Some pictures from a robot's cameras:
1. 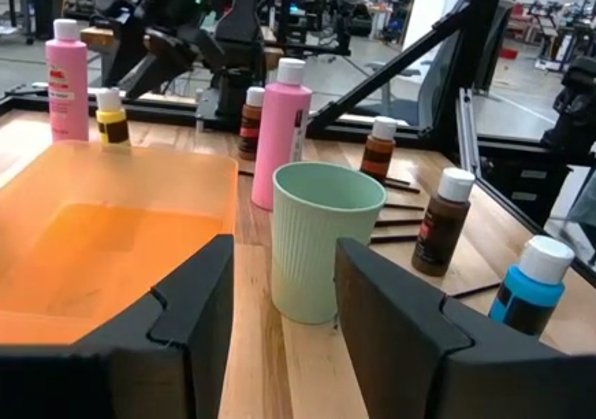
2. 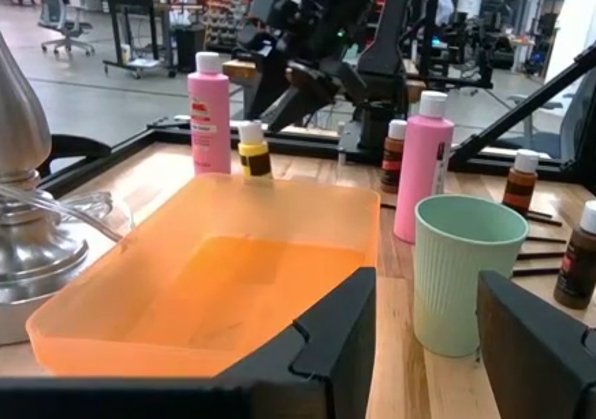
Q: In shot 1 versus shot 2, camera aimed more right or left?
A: right
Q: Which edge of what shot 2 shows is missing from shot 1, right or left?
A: left
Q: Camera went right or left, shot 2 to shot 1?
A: right
